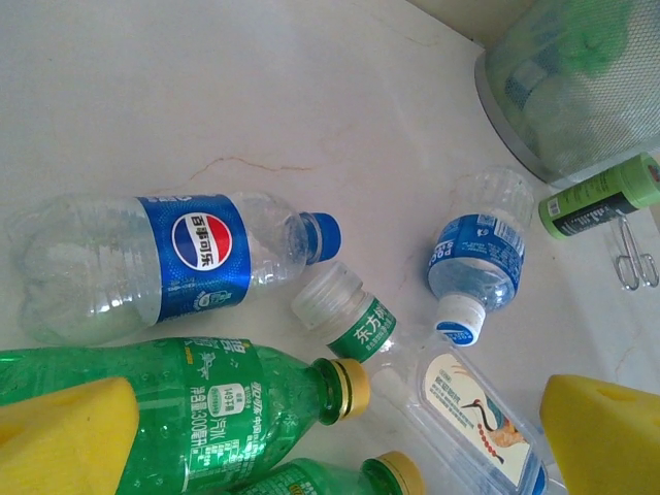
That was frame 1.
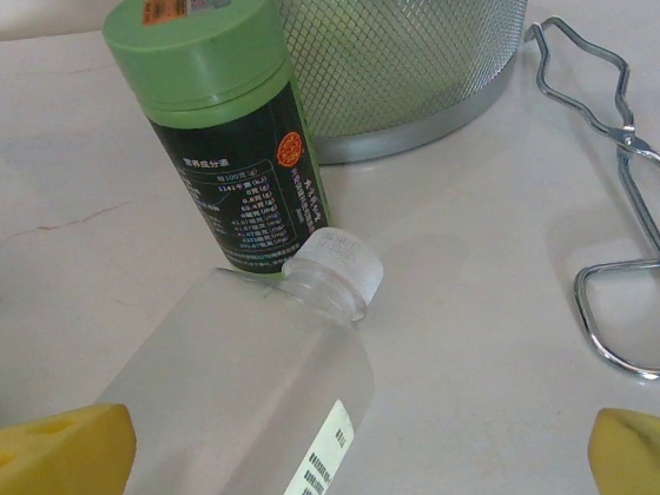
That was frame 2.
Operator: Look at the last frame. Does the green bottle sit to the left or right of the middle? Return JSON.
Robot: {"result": "left"}
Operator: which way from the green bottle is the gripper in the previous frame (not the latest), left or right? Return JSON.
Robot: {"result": "left"}
